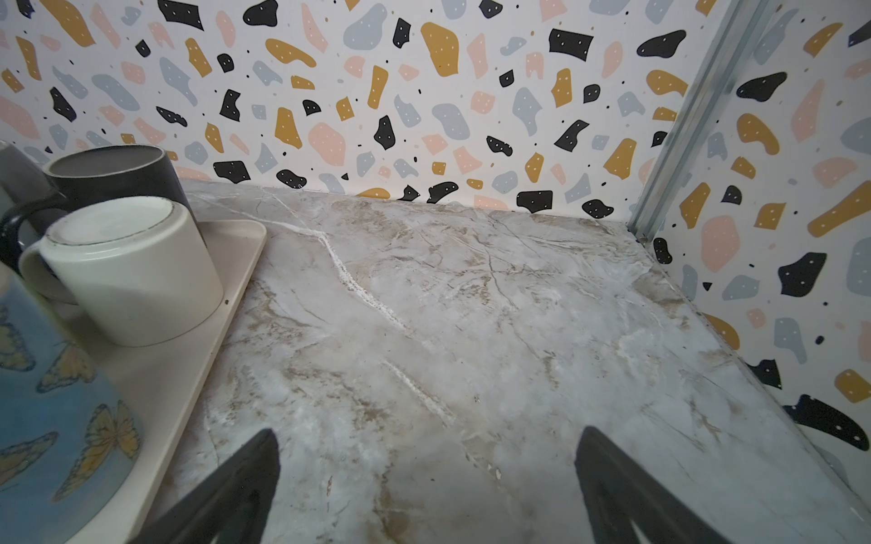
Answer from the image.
In the gripper frame, the vertical correction needed to align with the white mug at (125, 254) is 0.3 inches up.
To line the gripper up with the white mug at (125, 254), it needs to move 7.9 inches left.
From the end effector fingertips to the blue butterfly mug at (70, 431) it is 7.0 inches.
